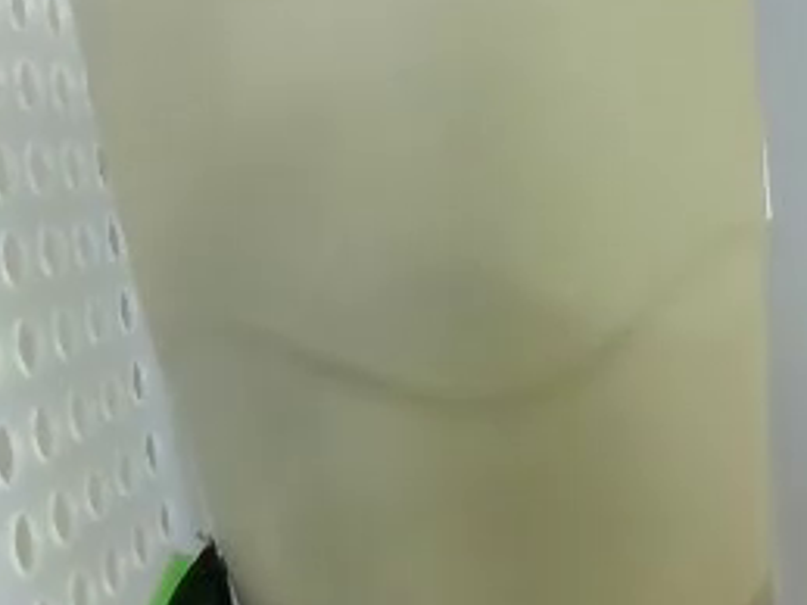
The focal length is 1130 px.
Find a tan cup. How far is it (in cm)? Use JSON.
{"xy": [428, 104], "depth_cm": 9.8}
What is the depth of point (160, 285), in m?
0.112
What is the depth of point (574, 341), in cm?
11.0
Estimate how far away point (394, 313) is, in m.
0.103
